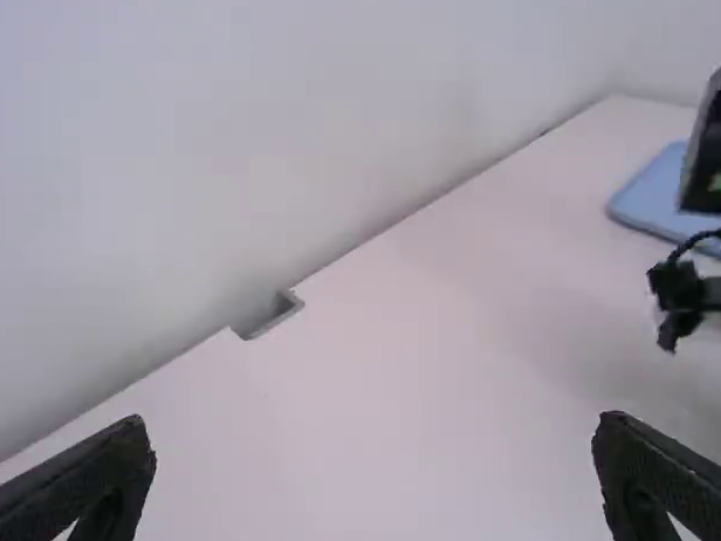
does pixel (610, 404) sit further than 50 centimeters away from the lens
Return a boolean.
false
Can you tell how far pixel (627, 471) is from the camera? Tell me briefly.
Looks like 8.1 centimeters.
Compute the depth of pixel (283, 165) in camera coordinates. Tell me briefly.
Somewhere near 41.4 centimeters.
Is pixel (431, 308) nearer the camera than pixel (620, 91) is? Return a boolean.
true
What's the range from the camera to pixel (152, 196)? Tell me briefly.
Looks like 34.6 centimeters.
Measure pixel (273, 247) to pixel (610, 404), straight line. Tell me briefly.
approx 31.6 centimeters
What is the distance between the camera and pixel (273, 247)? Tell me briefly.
Depth: 44.5 centimeters.
